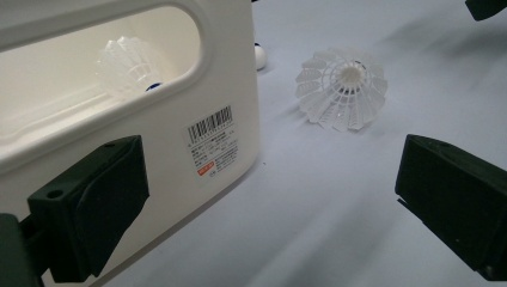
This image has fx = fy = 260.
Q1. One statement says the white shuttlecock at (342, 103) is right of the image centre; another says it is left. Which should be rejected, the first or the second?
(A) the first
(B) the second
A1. B

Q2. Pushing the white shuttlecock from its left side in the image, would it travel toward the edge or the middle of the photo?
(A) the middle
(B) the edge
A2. B

